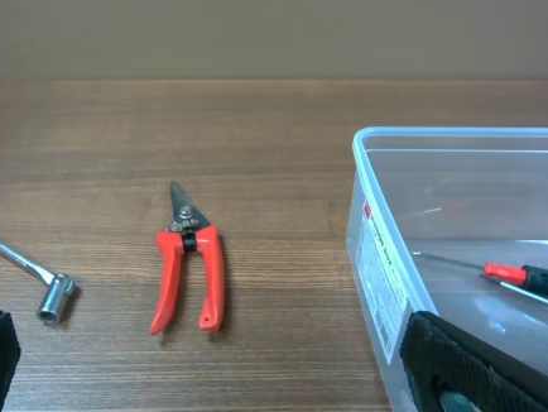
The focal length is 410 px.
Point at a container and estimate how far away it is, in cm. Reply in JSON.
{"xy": [471, 195], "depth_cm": 30.8}
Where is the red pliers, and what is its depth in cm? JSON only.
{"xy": [191, 235], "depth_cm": 33.8}
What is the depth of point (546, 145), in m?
0.281
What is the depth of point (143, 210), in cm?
38.0
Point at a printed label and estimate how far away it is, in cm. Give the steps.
Pixel: (384, 290)
Opposite edges: (363, 208), (397, 338)
Size in pixels = sqrt((397 - 363)^2 + (338 - 208)^2) = 134 px
Physical size: about 7.3 cm
Distance from the camera = focal length * physical size / size in pixels = 410 * 7.3 / 134 = 22.3 cm
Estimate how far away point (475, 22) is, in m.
0.553
